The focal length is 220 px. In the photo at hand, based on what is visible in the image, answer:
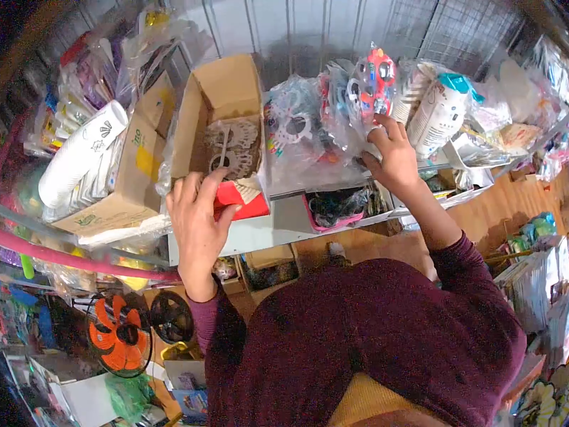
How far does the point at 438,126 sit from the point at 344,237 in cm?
113.9

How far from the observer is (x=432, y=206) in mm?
300

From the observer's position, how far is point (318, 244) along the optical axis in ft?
4.556

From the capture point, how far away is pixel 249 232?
0.896m

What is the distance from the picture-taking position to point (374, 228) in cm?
130.2

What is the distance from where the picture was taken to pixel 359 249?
4.594ft

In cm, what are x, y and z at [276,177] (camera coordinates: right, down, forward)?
(-1.6, -6.7, 40.1)

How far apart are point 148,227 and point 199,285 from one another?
0.200 m

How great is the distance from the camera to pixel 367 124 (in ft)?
1.050

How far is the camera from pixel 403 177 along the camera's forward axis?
29.1cm

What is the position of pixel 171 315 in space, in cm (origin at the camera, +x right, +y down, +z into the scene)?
(-75.5, 66.3, 119.0)

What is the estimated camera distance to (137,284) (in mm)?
772

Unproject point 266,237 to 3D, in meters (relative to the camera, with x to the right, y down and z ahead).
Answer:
(-0.075, 0.098, 0.888)

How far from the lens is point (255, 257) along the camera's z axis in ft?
3.388
